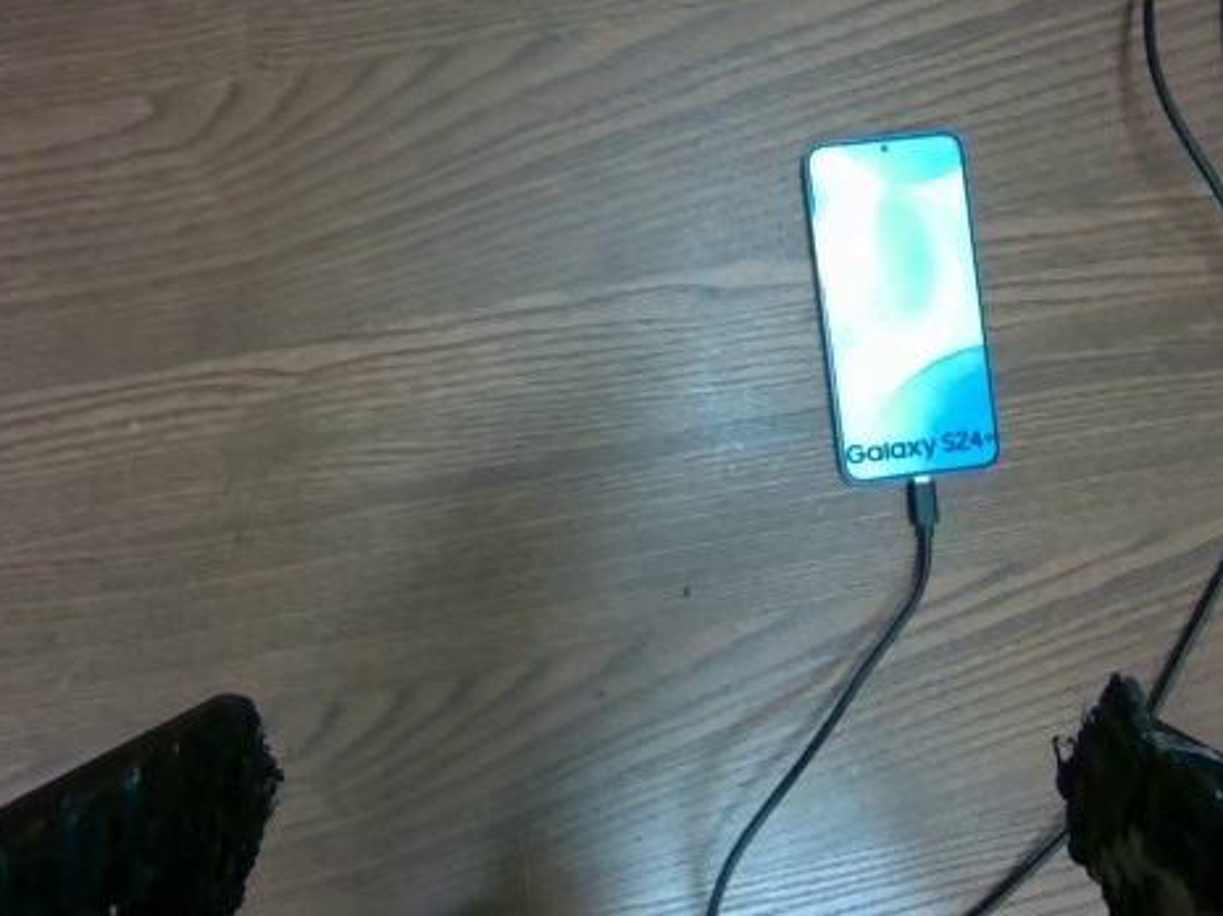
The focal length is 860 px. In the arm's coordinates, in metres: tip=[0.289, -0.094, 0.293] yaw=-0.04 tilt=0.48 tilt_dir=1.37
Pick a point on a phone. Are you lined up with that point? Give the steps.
Phone: pixel (885, 180)
Where the gripper would land: (629, 529)
Gap right in the picture ≈ 0.117 m
Gap up in the picture ≈ 0.163 m
Picture right, in the arm's axes = (cos(yaw), sin(yaw)) = (cos(-0.04), sin(-0.04)) = (0.999, -0.040)
Picture up, in the arm's axes = (-sin(yaw), cos(yaw)) = (0.040, 0.999)
Move = gap right × picture right + gap up × picture up = 0.117 × (0.999, -0.040) + 0.163 × (0.040, 0.999) = (0.123, 0.158) m
New position = tip + move = (0.289, -0.094) + (0.123, 0.158) = (0.412, 0.064) m
Distance to move = √(0.123² + 0.158²) = 0.200 m
Lined up (within 0.02 m)? 0.200 ≥ 0.02, so no
